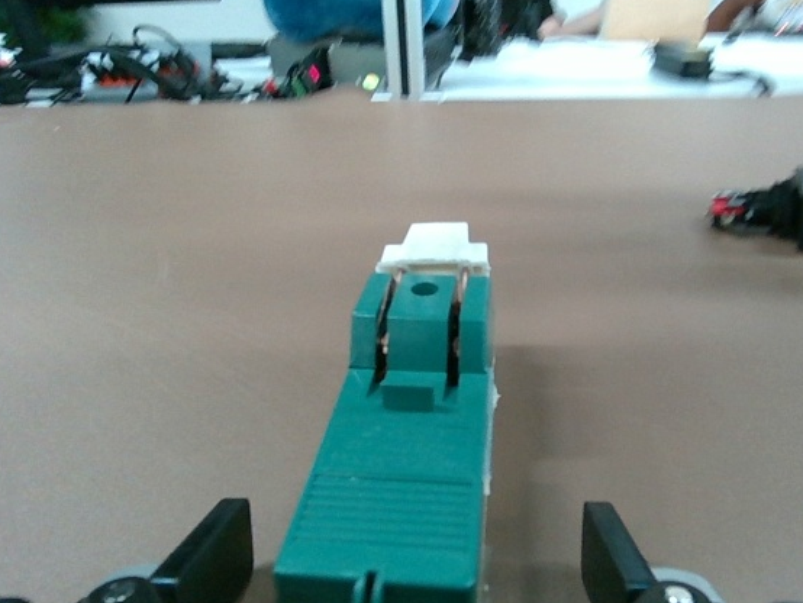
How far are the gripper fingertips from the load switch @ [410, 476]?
0.039 m
